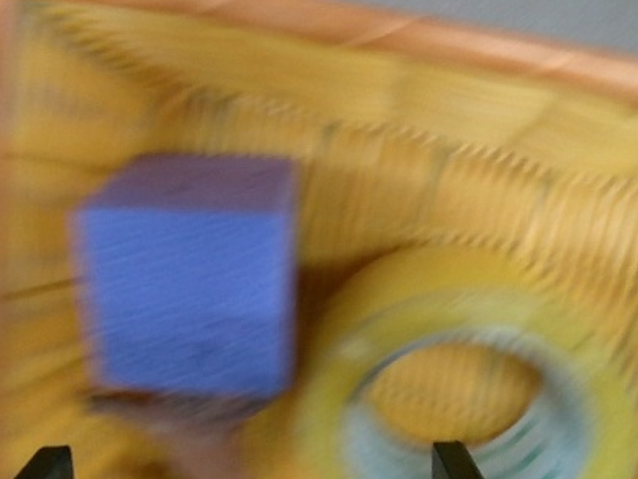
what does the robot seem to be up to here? it looks like it's reaching into a container to pick something up, or has just put something down there.
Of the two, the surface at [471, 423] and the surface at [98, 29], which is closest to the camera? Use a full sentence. When the surface at [471, 423] and the surface at [98, 29] are compared by distance to the camera, the closer is the surface at [98, 29].
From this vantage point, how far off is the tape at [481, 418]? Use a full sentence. The camera is separated from the tape at [481, 418] by 0.251 m.
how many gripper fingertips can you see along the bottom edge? there are two dark fingertips showing.
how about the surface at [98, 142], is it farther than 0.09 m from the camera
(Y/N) Y
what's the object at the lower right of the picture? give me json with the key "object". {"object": "roll of tape"}
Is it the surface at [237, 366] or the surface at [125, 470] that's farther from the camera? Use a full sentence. Ranking the surface at [237, 366] and the surface at [125, 470] by depth, the farther comes out as the surface at [125, 470].
